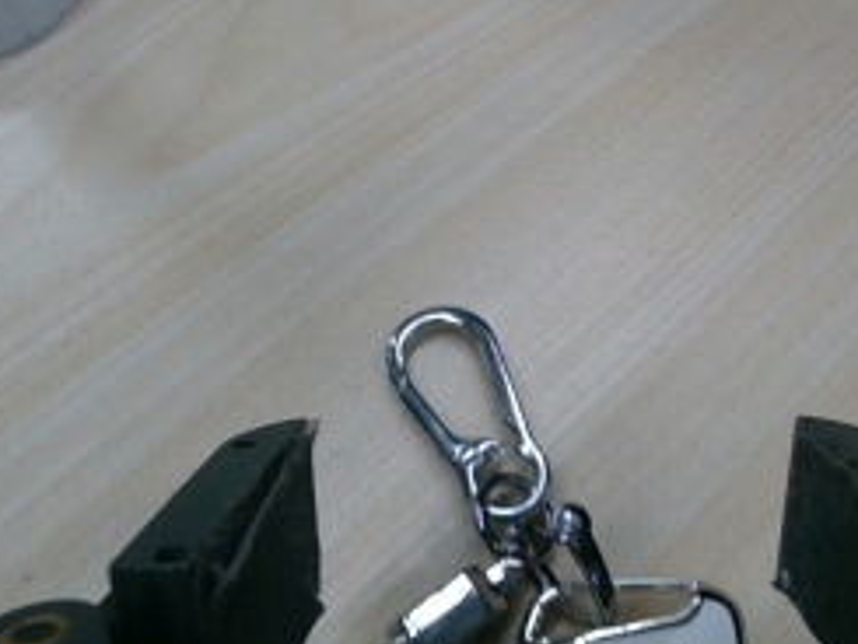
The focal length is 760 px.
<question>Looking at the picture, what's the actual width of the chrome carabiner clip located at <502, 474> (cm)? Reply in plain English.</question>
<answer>1.6 cm, roughly.</answer>
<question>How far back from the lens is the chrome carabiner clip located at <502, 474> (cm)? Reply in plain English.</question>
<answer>Depth: 13.6 cm.</answer>
